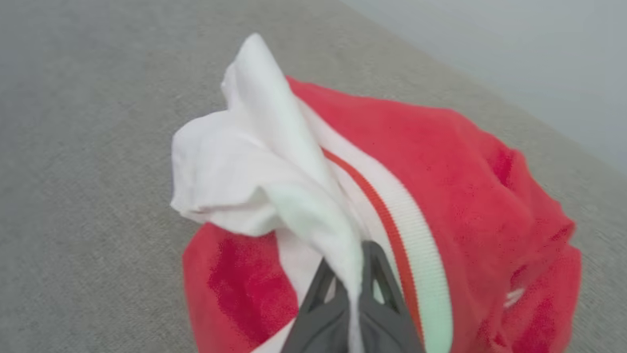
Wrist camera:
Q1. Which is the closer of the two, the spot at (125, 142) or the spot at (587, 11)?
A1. spot at (125, 142)

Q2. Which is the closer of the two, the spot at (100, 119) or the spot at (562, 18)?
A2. spot at (100, 119)

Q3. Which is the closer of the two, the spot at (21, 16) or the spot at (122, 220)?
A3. spot at (122, 220)

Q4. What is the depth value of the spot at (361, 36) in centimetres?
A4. 33.7

